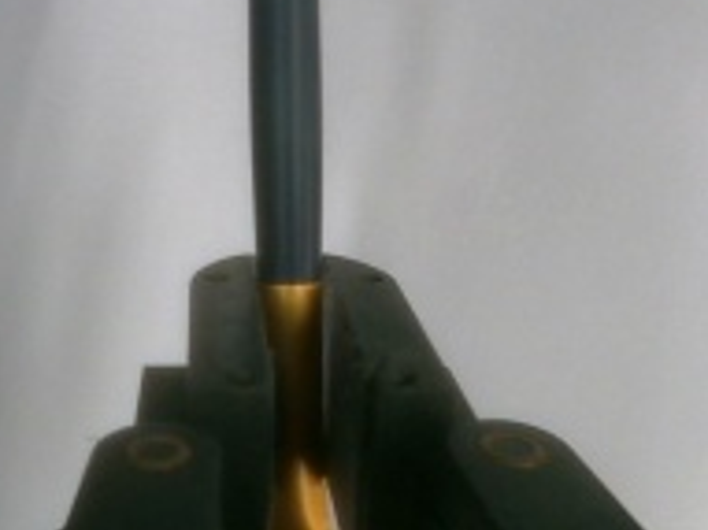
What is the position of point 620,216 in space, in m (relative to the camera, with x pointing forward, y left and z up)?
(0.216, -0.065, 0.012)

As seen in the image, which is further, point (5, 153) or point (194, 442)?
point (5, 153)

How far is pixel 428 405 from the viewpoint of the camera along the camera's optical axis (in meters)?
0.080

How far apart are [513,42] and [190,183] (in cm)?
8.7

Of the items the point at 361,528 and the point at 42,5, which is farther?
the point at 42,5

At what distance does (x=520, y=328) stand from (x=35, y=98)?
0.416ft

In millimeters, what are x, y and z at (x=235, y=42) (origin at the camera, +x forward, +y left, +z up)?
(182, 27, 51)

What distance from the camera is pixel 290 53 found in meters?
0.093

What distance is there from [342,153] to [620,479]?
4.28 inches

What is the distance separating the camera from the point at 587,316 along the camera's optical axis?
0.699 feet

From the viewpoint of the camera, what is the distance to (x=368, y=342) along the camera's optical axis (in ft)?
0.286

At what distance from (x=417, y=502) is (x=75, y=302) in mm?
112

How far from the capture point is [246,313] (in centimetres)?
9.4

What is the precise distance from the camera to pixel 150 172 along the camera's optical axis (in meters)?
0.175

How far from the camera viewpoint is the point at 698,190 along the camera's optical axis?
22.4 centimetres

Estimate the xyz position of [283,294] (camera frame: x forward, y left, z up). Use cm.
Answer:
(10.0, 0.9, -0.4)

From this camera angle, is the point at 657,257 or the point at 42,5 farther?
the point at 657,257

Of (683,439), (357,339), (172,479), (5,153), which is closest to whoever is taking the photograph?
(172,479)

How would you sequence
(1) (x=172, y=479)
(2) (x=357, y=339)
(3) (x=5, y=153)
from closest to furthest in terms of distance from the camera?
(1) (x=172, y=479) → (2) (x=357, y=339) → (3) (x=5, y=153)

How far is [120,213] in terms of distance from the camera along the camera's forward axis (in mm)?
173

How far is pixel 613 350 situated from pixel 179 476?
0.549ft

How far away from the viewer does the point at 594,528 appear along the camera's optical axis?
0.220 feet

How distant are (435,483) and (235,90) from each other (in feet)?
0.409
